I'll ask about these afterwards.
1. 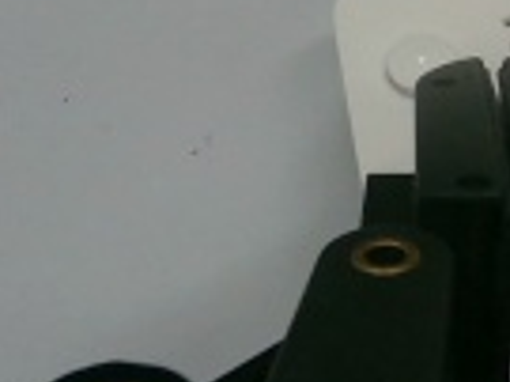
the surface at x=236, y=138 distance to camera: 20.6 cm
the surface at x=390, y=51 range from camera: 16.6 cm
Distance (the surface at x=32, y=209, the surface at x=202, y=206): 4.2 cm
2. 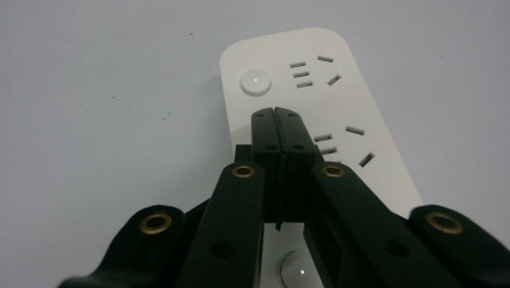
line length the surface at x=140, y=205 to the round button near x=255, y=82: 8.8 cm
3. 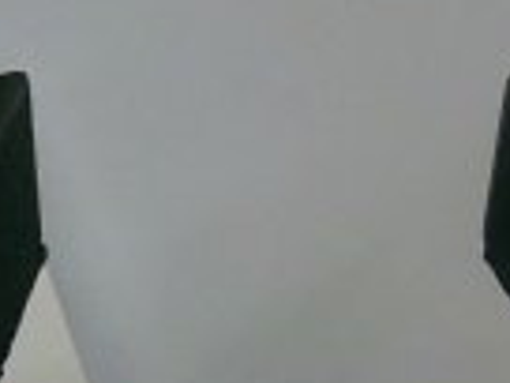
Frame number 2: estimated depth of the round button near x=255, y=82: 12.7 cm
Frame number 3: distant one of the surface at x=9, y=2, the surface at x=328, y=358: The surface at x=9, y=2
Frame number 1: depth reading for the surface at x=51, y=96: 22.7 cm
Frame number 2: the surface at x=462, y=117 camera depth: 15.0 cm
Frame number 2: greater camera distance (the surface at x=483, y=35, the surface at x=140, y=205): The surface at x=483, y=35
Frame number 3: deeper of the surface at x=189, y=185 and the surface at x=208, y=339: The surface at x=189, y=185
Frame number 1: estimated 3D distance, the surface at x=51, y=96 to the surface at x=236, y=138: 5.3 cm
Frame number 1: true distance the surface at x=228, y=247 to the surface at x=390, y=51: 5.9 cm
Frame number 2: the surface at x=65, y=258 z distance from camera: 12.8 cm
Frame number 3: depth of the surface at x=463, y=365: 23.3 cm
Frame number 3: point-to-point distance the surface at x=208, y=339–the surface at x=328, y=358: 3.4 cm
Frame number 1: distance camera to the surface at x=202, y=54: 22.1 cm
